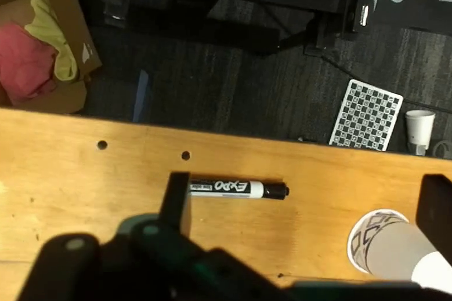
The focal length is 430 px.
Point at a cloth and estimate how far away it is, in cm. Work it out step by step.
Location: (44, 30)
Endpoints: (30, 0), (67, 81)
Apparent size = sqrt((67 - 30)^2 + (81 - 0)^2) = 89 px
True size: about 25.0 cm
Distance = focal length * true size / apparent size = 430 * 25.0 / 89 = 120.8 cm
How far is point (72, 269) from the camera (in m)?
0.097
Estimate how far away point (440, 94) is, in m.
1.542
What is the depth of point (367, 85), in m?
1.463
